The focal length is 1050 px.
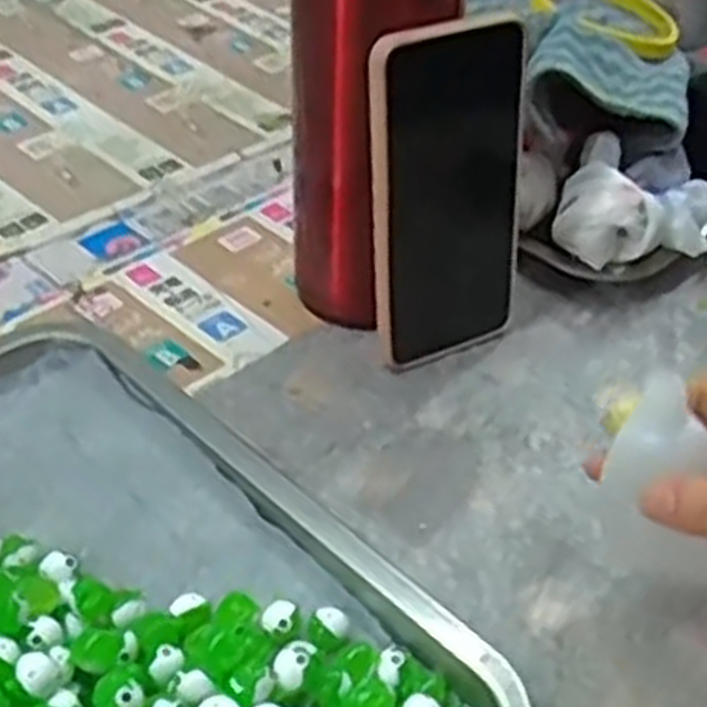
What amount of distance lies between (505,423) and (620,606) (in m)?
0.112

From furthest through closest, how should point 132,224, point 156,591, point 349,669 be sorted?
point 132,224 > point 156,591 > point 349,669

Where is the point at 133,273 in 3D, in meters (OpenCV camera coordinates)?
(-0.118, -0.043, 0.581)

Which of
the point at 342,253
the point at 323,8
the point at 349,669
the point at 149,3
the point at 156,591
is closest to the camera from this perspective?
the point at 349,669

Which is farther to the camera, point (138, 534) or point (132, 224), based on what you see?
point (132, 224)

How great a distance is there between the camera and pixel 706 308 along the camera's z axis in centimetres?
56.3

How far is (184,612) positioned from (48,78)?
1.552 feet

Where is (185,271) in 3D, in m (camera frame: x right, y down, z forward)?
(-0.090, -0.044, 0.582)

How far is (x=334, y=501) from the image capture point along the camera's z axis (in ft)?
1.482

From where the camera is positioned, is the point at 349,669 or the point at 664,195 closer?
the point at 349,669

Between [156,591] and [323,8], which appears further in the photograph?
[323,8]

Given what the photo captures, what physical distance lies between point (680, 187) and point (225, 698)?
1.239 ft

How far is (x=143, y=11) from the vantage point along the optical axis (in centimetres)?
83.6

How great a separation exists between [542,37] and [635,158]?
84 mm

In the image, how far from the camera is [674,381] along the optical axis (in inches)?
14.42

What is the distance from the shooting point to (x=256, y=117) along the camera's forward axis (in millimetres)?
714

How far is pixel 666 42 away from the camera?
24.89 inches

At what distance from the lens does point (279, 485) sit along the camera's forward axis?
1.411ft

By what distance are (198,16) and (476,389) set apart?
464 millimetres

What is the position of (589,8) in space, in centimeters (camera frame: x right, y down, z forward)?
(14.6, -21.2, 65.0)

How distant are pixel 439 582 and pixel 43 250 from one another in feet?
1.005

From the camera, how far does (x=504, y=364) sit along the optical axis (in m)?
0.528

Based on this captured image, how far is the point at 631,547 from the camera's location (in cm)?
43.4
